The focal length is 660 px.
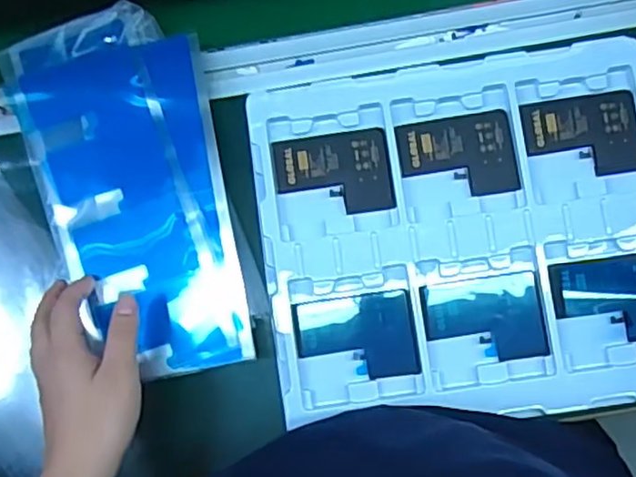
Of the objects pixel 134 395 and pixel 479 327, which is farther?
pixel 479 327

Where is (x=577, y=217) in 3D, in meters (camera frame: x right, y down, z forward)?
(0.201, -0.017, 0.503)

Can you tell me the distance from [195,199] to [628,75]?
35.2 centimetres

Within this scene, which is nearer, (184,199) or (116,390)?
(116,390)

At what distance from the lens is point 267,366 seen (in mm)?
514

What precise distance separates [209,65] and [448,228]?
9.17 inches

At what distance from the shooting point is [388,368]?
50.7 centimetres

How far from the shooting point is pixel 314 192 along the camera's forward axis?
52.5 cm

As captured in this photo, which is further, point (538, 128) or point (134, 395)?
point (538, 128)

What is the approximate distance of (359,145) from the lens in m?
0.526

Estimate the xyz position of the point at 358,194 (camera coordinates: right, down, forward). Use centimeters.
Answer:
(3.2, -3.5, 52.3)

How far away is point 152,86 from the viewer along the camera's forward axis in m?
0.516

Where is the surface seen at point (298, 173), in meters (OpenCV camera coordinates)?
(-0.015, -0.052, 0.528)

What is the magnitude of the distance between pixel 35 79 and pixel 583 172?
1.401 feet

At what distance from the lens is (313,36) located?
559 millimetres

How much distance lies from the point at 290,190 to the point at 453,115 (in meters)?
0.143

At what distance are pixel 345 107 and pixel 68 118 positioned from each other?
211 millimetres

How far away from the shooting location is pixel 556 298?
0.499 metres

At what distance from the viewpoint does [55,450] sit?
41.8 centimetres

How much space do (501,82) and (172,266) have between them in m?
0.294

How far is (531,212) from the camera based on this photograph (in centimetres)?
50.7
